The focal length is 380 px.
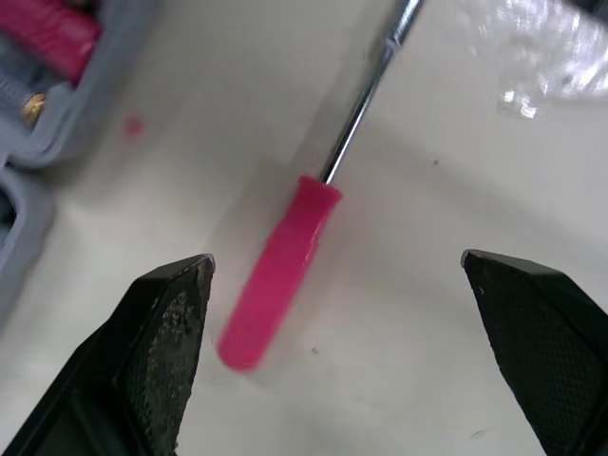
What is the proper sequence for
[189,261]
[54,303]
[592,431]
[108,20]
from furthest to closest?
1. [54,303]
2. [108,20]
3. [189,261]
4. [592,431]

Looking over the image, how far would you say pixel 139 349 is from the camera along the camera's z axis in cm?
6.0

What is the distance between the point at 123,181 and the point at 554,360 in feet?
0.491

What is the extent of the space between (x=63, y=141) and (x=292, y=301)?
10.8 cm

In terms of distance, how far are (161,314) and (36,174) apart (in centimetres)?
12.8

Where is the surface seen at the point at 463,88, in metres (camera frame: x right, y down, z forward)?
(0.056, -0.050, 0.133)

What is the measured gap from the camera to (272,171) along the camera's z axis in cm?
14.4

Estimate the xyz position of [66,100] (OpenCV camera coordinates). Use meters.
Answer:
(-0.089, -0.048, 0.137)

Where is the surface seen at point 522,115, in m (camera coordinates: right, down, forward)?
(0.077, -0.041, 0.134)

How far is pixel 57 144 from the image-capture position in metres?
0.143

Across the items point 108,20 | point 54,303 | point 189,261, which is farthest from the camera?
point 54,303

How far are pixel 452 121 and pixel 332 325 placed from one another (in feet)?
0.295

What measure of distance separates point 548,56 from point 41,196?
0.656 ft

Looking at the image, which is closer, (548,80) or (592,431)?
(592,431)

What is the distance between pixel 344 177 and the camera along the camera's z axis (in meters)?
0.141

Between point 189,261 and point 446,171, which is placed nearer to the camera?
point 189,261

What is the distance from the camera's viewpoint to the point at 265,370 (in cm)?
15.8

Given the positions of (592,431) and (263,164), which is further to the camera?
(263,164)

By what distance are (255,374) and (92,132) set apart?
0.119m

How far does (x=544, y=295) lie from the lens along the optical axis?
0.070 meters

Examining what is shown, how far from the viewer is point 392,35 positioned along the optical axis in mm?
133

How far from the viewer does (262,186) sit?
14.5 cm

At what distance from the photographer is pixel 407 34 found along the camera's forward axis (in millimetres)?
134
